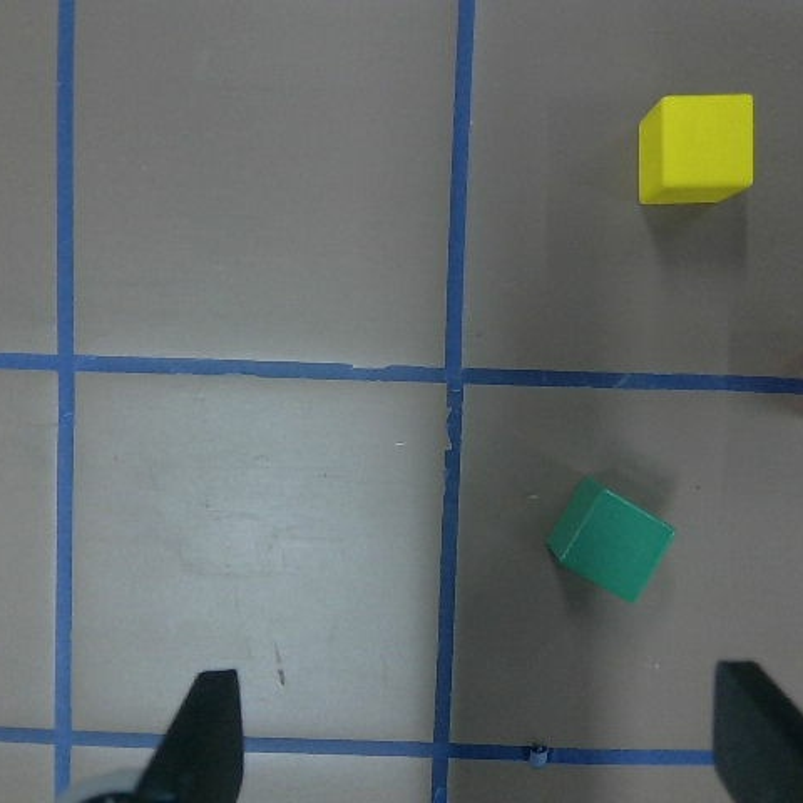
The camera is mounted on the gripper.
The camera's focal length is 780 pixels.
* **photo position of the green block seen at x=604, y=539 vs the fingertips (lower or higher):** higher
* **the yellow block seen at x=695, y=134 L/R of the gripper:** right
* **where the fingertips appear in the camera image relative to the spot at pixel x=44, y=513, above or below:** below
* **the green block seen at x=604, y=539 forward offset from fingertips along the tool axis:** 26.8 centimetres
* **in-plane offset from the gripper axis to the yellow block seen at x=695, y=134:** right: 13.9 centimetres, then up: 17.3 centimetres
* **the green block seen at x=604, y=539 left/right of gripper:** right
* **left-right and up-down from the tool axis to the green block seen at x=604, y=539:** right: 9.3 centimetres, then down: 4.8 centimetres
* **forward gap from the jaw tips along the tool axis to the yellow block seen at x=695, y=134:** 28.1 centimetres
